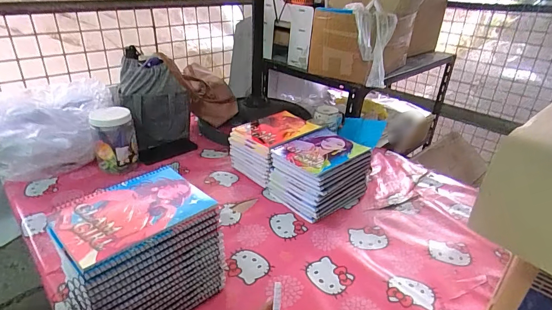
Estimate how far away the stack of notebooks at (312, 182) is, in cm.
83.4
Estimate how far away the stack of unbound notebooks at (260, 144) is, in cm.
94.6
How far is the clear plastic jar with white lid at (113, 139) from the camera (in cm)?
89.9
